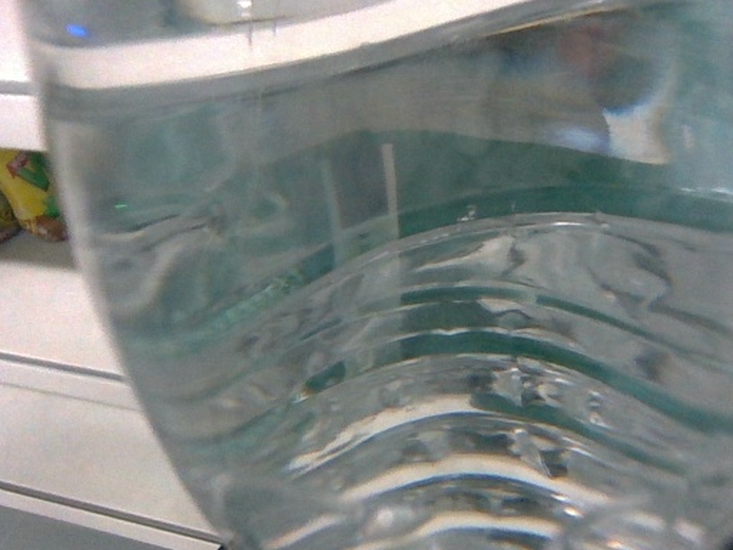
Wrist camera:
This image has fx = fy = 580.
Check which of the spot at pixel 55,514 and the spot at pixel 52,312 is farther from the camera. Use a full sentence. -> Comparing how far the spot at pixel 55,514 and the spot at pixel 52,312 are from the camera, the farther is the spot at pixel 55,514.
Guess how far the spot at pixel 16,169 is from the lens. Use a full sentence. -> Seen from the camera, the spot at pixel 16,169 lies at a depth of 58.3 centimetres.
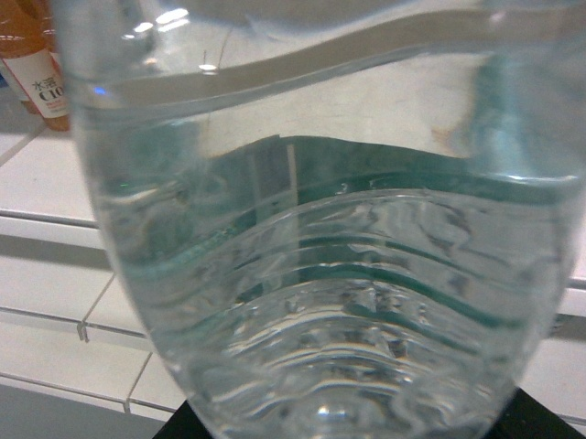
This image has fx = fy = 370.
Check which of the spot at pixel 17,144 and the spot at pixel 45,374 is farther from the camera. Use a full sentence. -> Comparing how far the spot at pixel 17,144 and the spot at pixel 45,374 are from the camera, the farther is the spot at pixel 45,374.
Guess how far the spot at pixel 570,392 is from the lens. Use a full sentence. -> Seen from the camera, the spot at pixel 570,392 lies at a depth of 50.6 centimetres.
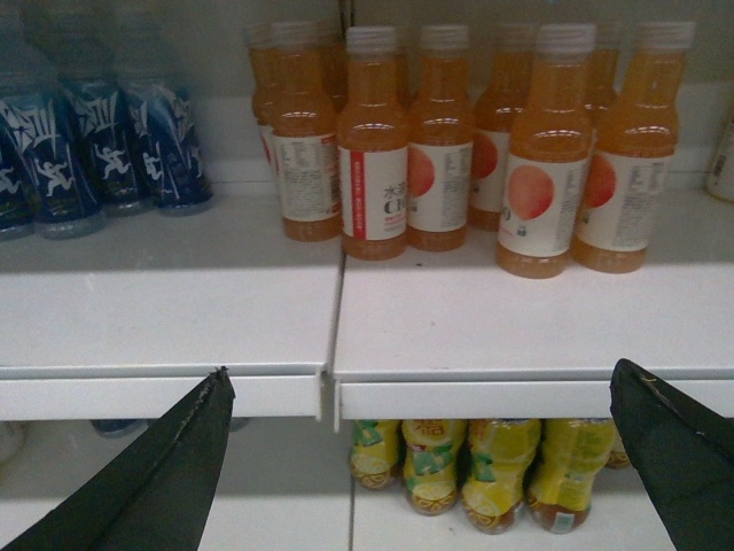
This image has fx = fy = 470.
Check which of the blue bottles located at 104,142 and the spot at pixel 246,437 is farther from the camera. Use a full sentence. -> Comparing how far the blue bottles located at 104,142 and the spot at pixel 246,437 are from the camera, the farther is the spot at pixel 246,437.
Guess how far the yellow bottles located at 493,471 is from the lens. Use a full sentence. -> Seen from the camera, the yellow bottles located at 493,471 lie at a depth of 44.9 centimetres.
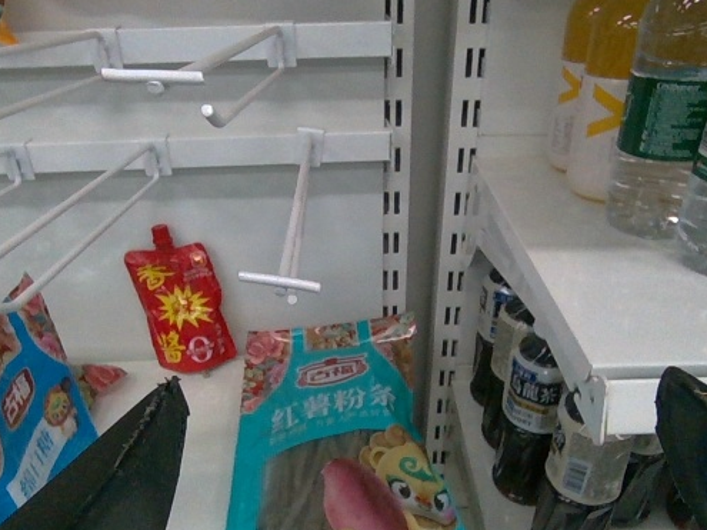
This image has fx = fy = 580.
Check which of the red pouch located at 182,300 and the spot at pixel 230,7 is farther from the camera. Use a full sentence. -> Comparing how far the red pouch located at 182,300 and the spot at pixel 230,7 are from the camera, the farther is the red pouch located at 182,300.
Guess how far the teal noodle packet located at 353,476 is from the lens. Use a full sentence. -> Seen from the camera, the teal noodle packet located at 353,476 lies at a depth of 47.1 centimetres.
